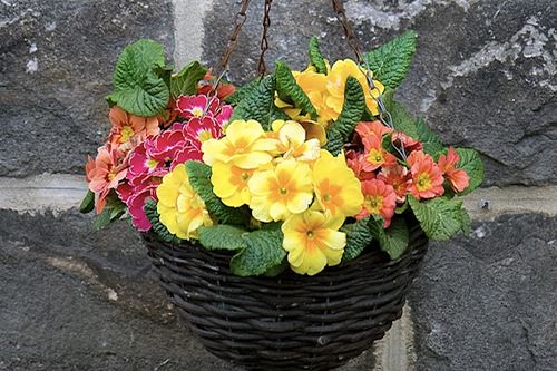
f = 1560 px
Which is bigger, the orange-red flower @ column 104, row 175 or the flower arrangement?
the flower arrangement
So how far away from us is the woven wicker basket @ column 286, row 305 in this picture? Round it.
roughly 5 feet
